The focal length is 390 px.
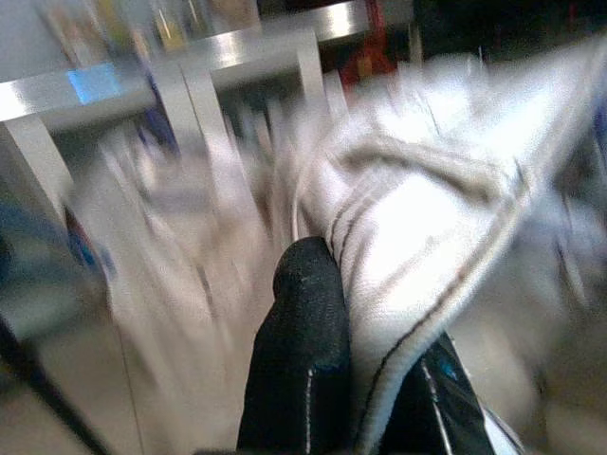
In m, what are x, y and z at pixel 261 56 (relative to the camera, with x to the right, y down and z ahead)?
(-0.105, -0.423, 0.906)

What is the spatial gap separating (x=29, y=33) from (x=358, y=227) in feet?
4.073

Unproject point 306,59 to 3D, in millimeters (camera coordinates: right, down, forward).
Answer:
(4, -439, 958)

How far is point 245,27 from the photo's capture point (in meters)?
1.153

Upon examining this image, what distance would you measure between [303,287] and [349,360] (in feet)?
0.047

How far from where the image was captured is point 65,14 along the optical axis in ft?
3.179

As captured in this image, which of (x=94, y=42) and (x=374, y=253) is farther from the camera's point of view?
(x=94, y=42)

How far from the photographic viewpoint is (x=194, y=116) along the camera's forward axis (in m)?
0.889

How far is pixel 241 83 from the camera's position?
0.909 meters

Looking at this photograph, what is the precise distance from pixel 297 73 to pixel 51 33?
2.104 ft

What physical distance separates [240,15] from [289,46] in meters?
0.318

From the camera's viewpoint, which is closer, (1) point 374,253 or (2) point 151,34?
(1) point 374,253

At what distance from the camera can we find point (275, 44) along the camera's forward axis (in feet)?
2.987

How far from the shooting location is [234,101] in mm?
932

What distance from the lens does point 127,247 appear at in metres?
0.536

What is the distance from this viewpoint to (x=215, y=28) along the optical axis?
111.4 centimetres

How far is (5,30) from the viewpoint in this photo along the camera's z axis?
0.942 meters

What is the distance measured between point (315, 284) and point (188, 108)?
0.903 metres

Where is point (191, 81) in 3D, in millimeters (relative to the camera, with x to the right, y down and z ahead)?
(-258, -342, 859)

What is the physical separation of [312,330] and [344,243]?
0.073 feet
